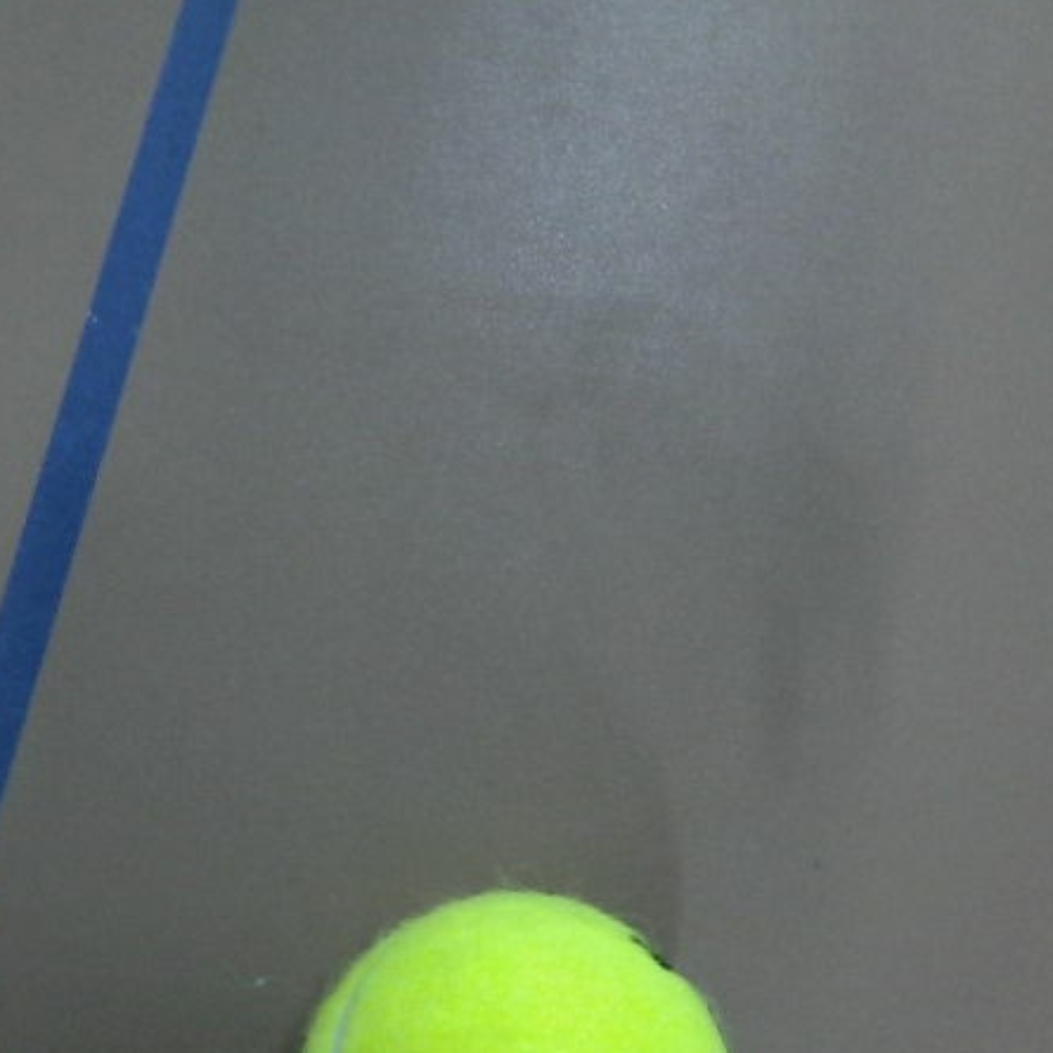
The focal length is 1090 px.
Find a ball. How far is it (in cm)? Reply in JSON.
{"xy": [507, 1006], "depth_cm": 15.3}
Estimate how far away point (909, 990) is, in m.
0.212
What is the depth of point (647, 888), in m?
0.208
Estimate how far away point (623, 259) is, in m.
0.218
